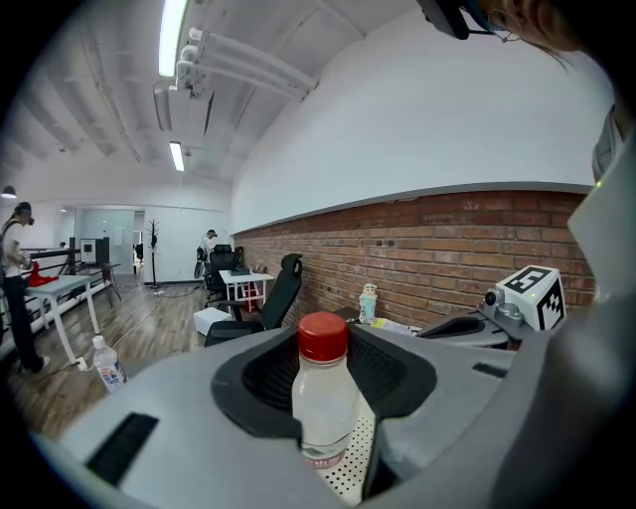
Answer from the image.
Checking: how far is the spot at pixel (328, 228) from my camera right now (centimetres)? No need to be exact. 115
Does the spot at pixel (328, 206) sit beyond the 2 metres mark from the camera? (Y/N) N
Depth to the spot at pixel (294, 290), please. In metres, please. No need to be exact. 0.99
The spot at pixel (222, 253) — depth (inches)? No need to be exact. 109
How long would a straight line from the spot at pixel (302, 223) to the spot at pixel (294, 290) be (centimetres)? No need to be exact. 69
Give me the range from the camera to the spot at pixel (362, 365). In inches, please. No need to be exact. 3
